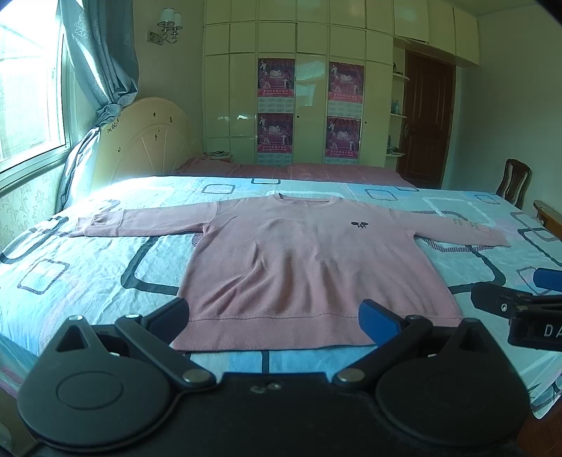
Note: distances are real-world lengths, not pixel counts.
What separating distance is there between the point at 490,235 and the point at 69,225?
1.230 metres

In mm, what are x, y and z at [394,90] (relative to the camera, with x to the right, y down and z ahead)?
(1467, -1833, 2628)

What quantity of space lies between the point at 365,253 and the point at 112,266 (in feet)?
1.692

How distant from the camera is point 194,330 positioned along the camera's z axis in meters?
0.326

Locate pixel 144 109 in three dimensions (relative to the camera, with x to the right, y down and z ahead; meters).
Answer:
(-0.825, -0.811, 1.357)

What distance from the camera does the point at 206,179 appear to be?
0.964 metres

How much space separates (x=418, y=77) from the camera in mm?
2606

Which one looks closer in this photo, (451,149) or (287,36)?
(287,36)

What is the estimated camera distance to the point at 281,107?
8.363 feet

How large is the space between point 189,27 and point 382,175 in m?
2.255

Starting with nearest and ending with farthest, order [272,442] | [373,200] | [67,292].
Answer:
[272,442], [67,292], [373,200]

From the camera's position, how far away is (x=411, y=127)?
296.9 cm

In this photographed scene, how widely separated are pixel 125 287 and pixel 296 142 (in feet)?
8.660

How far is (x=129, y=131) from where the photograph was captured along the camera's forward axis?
1.240 m

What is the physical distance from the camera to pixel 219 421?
1.76 inches

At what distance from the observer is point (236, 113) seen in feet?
8.458

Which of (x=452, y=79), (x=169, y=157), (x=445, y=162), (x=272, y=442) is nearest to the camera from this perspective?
(x=272, y=442)

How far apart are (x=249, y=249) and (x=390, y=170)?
214.2 centimetres

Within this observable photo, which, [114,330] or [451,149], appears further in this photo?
[451,149]

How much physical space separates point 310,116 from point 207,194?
87.11 inches

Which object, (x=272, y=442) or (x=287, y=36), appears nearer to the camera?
(x=272, y=442)

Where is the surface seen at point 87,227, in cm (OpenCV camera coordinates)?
(-49.9, -3.0, 56.6)

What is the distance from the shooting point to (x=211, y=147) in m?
2.763
